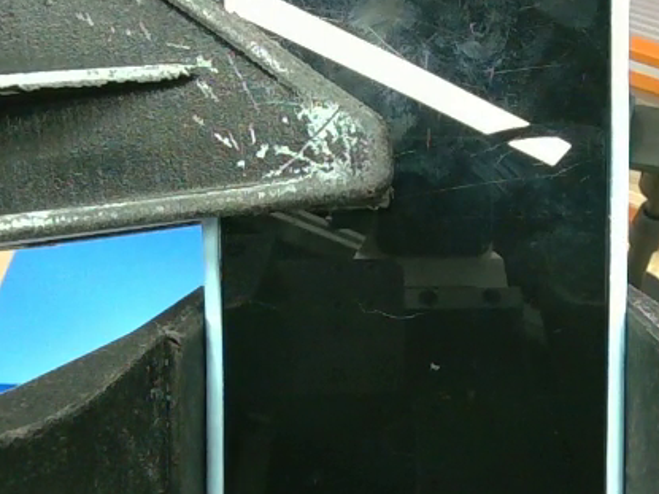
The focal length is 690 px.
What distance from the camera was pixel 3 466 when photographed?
6.8 centimetres

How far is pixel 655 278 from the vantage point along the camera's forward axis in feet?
1.719

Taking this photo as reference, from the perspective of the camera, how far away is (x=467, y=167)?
11.9 cm

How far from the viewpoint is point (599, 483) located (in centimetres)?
11.5

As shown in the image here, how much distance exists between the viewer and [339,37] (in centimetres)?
12.0

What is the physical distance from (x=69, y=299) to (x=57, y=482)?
0.556 meters

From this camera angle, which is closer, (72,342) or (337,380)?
(337,380)

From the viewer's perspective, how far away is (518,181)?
117 mm

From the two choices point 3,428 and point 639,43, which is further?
point 639,43

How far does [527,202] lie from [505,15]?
3.3 cm

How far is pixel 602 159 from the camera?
11.4 centimetres

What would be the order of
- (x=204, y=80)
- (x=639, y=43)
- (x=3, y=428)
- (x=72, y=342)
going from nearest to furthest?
(x=3, y=428), (x=204, y=80), (x=639, y=43), (x=72, y=342)

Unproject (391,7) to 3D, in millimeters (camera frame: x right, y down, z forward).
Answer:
(11, -42, 119)

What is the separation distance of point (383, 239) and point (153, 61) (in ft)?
0.155

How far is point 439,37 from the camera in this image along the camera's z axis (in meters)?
0.118

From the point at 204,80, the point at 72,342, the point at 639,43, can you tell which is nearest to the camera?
the point at 204,80

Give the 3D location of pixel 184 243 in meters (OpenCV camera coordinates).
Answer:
(-0.123, -0.003, 0.627)

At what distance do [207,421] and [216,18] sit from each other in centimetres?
6.7

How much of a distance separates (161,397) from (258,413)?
0.079ft

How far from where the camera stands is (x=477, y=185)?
118mm

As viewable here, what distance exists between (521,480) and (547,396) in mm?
15

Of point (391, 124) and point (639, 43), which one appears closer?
point (391, 124)

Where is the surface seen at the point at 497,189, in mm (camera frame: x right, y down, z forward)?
(30, -10, 118)
